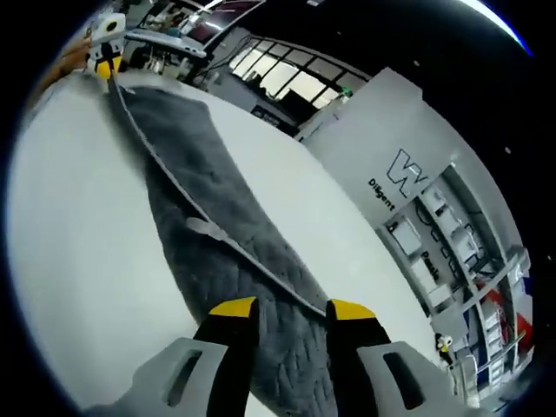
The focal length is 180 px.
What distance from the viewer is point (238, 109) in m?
0.64

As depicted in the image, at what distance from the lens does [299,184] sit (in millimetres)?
487

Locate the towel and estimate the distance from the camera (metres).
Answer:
[200,200], 0.182 metres

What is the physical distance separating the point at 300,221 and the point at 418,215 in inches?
95.83

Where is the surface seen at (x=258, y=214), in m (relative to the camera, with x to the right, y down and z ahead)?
(-0.041, -0.004, 0.249)

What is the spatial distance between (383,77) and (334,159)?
1.65 m

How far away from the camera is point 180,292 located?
0.375 feet

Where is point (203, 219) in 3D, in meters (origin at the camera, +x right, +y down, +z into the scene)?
(-0.083, 0.002, 0.167)

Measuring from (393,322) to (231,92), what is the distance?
289.8 centimetres

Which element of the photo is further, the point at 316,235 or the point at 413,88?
the point at 413,88

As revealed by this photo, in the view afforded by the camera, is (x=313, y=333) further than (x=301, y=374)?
Yes

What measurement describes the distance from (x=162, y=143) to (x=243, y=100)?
7.609 ft

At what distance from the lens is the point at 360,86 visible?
2745 mm

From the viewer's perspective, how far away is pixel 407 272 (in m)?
2.05

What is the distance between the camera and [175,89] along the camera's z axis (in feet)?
1.17

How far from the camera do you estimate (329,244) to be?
0.37m

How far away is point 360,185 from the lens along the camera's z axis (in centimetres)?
248.4

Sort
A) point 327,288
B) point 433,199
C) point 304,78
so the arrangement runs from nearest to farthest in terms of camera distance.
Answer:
point 327,288 < point 433,199 < point 304,78
